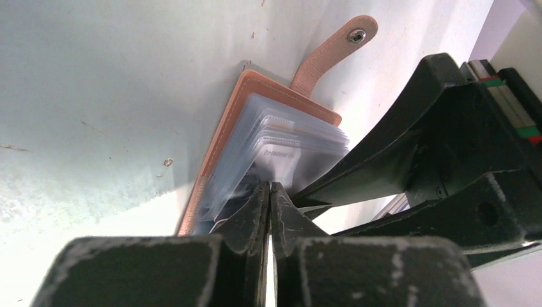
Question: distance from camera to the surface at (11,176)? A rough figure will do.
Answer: 9 centimeters

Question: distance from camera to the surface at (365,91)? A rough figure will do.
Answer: 23 centimeters

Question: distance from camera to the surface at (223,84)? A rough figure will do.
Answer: 13 centimeters

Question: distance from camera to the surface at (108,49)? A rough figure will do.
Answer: 9 centimeters

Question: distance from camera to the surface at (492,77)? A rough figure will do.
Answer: 10 centimeters

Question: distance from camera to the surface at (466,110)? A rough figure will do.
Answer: 11 centimeters

